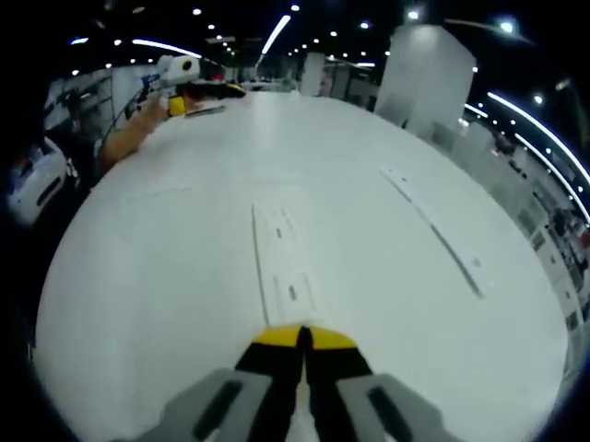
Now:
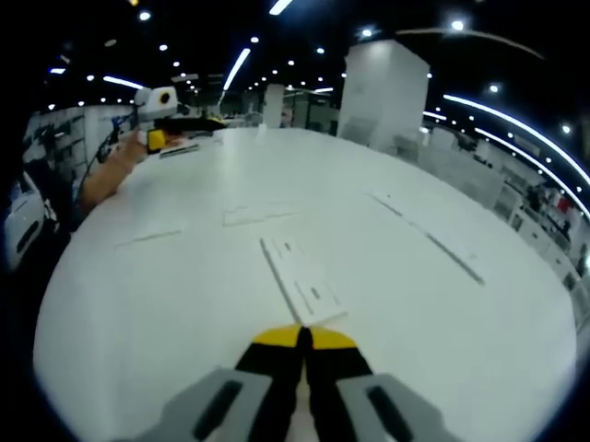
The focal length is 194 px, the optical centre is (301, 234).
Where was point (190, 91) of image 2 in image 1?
[226, 53]
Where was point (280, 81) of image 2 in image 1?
[321, 50]
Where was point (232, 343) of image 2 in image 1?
[203, 293]
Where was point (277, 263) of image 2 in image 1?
[263, 228]
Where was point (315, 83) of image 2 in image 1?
[358, 56]
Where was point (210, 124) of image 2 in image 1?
[231, 91]
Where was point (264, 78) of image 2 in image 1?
[304, 46]
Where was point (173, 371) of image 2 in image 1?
[152, 310]
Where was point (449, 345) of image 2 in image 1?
[414, 351]
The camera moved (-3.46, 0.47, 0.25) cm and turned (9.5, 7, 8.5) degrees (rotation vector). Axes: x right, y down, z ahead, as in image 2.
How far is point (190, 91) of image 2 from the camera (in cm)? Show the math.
Same point in image 1: (226, 53)
Lens distortion: too large to triangulate
Depth ≈ 397.2 cm
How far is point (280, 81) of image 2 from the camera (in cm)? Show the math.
Same point in image 1: (321, 50)
Lens distortion: too large to triangulate
Depth ≈ 449.2 cm
